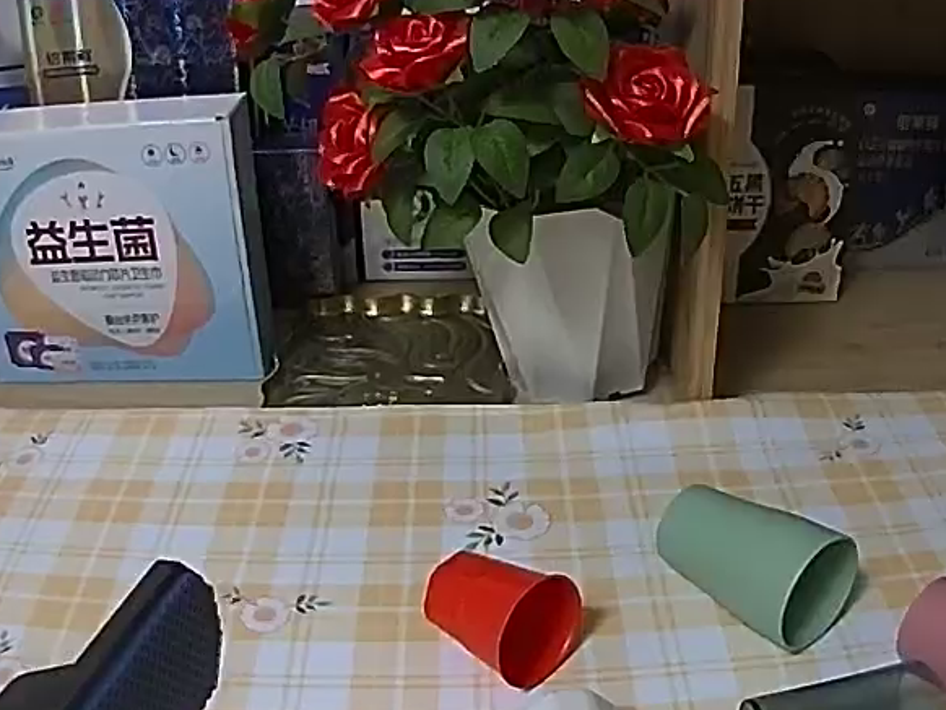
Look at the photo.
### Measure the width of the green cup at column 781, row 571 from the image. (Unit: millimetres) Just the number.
63

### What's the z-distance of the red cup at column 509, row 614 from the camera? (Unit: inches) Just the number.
18.8

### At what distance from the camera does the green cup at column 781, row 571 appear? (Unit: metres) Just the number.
0.510

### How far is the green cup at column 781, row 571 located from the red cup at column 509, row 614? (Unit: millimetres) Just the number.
144

